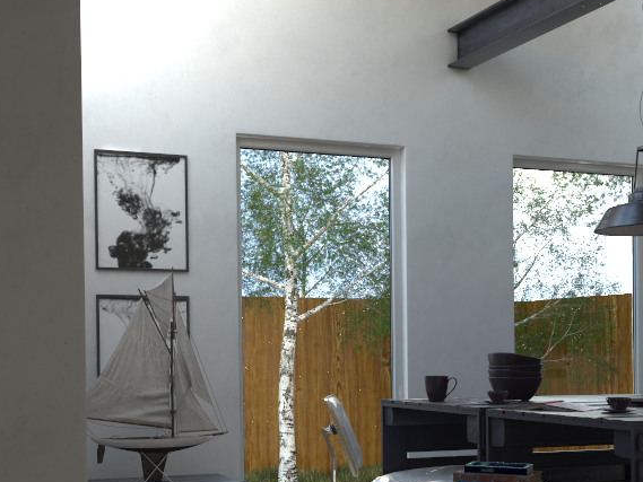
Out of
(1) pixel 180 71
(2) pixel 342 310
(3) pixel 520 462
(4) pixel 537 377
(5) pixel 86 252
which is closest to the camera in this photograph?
(3) pixel 520 462

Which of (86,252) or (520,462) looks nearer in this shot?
(520,462)

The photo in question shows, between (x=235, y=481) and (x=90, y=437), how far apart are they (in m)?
0.75

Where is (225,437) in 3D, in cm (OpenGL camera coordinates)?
(-49, -99, -492)

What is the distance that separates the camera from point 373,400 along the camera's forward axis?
213 inches

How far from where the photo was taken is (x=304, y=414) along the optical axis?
5.22 meters

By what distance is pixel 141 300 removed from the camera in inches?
171

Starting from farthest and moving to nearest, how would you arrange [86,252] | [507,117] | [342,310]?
[507,117] > [342,310] > [86,252]

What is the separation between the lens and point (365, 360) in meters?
5.41

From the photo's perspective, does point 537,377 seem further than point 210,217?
No

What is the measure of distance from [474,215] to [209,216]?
1565 millimetres

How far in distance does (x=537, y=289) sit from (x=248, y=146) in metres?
1.94

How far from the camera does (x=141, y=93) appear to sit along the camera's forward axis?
4932mm

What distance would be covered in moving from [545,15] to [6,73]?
9.90 feet

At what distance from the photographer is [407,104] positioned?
5.58 meters

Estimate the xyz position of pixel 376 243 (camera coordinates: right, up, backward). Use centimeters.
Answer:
(30, -2, -551)

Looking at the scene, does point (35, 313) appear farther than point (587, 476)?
No

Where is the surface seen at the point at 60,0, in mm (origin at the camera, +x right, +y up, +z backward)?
(-768, 710, -2980)

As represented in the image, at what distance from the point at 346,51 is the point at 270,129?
0.63 m

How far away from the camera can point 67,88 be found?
2957 mm

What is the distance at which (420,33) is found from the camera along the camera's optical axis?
5.66 m

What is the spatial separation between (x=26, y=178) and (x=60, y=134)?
0.56ft

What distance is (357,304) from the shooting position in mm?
5427
